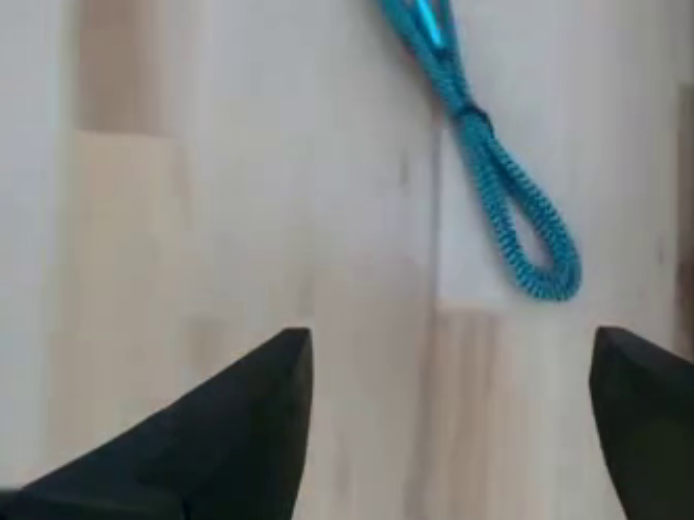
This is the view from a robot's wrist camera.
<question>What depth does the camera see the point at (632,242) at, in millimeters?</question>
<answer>I'd say 221 millimeters.</answer>
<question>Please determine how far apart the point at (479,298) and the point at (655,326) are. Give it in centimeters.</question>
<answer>The distance is about 6.0 centimeters.</answer>
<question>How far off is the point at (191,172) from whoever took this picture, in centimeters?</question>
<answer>Estimated at 22.2 centimeters.</answer>
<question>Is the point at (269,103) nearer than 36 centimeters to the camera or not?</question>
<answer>yes</answer>
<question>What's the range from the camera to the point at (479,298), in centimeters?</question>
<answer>The camera is 22.1 centimeters from the point at (479,298).</answer>
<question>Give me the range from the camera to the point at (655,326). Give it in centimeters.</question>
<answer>Somewhere near 22.0 centimeters.</answer>
